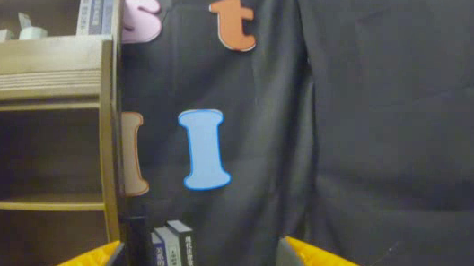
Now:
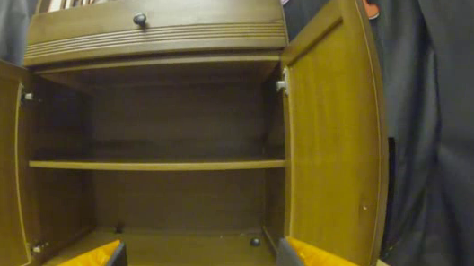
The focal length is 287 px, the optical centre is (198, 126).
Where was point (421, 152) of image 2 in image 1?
[295, 185]
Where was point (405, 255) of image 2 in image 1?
out of view
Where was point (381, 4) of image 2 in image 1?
[259, 35]
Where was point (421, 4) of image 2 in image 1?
[305, 32]
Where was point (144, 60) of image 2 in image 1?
out of view
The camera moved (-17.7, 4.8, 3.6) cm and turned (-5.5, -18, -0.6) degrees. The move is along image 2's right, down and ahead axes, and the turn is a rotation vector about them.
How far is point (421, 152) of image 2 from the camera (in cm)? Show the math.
Match in image 1: (295, 185)
Lens distortion: too large to triangulate
Depth by eye ≈ 87.8 cm
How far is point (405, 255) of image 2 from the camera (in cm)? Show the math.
Match in image 1: out of view, so can't triangulate
Depth by eye ≈ 89.7 cm
